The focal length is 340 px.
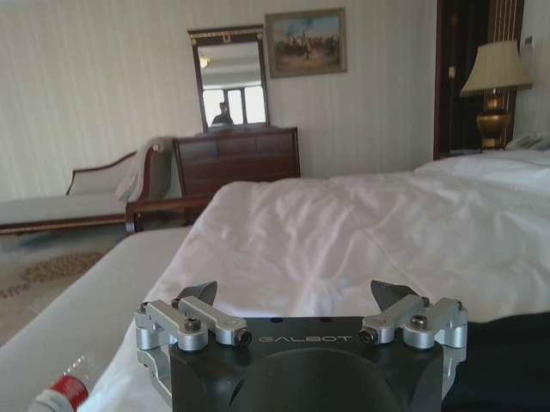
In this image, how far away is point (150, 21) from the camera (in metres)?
3.304

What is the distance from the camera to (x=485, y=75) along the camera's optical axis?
2305 mm

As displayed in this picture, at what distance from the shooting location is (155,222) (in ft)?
11.427

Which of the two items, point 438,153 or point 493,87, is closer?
point 493,87

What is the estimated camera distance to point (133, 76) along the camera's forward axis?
3.418 m

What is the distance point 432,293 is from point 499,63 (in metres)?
2.394

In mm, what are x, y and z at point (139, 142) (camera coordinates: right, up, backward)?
(-1447, 725, -3575)

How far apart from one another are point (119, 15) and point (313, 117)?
2.152 metres

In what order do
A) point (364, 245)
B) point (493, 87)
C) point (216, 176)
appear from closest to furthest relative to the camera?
point (364, 245)
point (493, 87)
point (216, 176)

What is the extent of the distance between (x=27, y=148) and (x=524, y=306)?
430.7cm

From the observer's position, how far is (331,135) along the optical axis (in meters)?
3.690

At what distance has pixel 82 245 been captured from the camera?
2.973m

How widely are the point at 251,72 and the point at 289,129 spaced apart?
31.56 inches

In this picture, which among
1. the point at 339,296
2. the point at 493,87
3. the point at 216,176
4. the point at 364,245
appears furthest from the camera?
the point at 216,176

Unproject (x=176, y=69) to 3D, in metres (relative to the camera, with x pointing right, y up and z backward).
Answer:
(-1.014, 1.430, -3.428)

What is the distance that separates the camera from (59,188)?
11.901 feet

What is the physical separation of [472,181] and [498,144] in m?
1.453

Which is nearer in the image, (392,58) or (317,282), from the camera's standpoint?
(317,282)

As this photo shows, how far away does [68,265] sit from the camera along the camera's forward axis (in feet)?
8.336

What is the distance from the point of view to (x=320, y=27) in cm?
340.8

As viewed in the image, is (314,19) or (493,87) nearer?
(493,87)

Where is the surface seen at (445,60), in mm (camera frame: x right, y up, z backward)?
(1728, 1535, -3438)

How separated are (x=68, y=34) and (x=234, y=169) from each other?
83.13 inches
